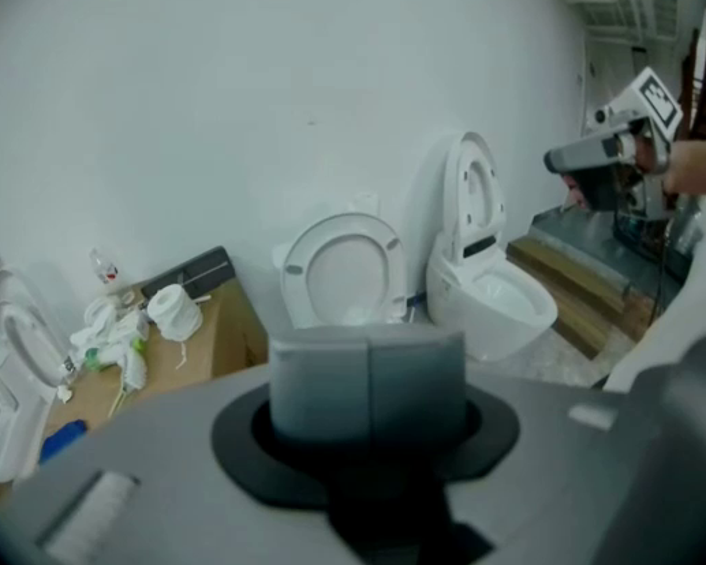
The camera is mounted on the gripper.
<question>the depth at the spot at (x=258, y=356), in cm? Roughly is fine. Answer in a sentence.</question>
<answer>The scene depth at the spot at (x=258, y=356) is 72 centimetres.</answer>
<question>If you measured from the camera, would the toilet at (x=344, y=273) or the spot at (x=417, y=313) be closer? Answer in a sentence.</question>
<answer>The nearer to the camera, of the toilet at (x=344, y=273) and the spot at (x=417, y=313), is the toilet at (x=344, y=273).</answer>
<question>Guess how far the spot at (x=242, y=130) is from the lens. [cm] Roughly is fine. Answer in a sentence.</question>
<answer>The camera sees the spot at (x=242, y=130) at a depth of 47 centimetres.</answer>
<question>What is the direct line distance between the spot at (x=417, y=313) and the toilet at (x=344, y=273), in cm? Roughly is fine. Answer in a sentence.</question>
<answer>The estimated distance from the toilet at (x=344, y=273) to the spot at (x=417, y=313) is 84 centimetres.</answer>
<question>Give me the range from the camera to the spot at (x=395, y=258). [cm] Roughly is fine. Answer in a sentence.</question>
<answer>The spot at (x=395, y=258) is at a depth of 58 centimetres.</answer>
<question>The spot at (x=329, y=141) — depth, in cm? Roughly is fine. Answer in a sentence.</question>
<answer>The camera is separated from the spot at (x=329, y=141) by 59 centimetres.</answer>
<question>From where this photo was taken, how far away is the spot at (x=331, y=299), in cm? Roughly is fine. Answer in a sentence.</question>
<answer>The scene depth at the spot at (x=331, y=299) is 58 centimetres.</answer>
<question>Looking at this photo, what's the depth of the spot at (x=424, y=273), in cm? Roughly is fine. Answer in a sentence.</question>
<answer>The spot at (x=424, y=273) is at a depth of 118 centimetres.</answer>
